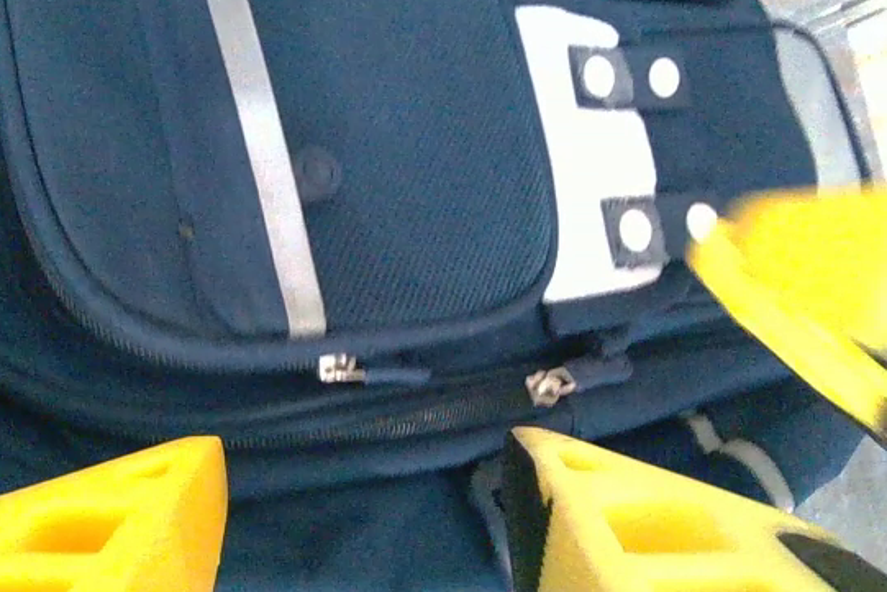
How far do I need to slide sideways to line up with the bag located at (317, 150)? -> 1.3 centimetres left
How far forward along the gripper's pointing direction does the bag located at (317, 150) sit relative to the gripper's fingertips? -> approximately 9.7 centimetres
